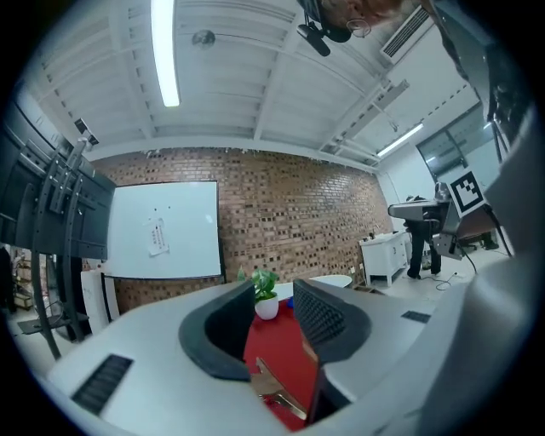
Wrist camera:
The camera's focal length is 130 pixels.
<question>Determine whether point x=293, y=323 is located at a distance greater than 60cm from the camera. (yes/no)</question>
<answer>No</answer>
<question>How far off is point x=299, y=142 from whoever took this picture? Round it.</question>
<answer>Close to 268cm.</answer>
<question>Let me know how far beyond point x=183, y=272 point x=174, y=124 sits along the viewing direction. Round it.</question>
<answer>By about 66cm.</answer>
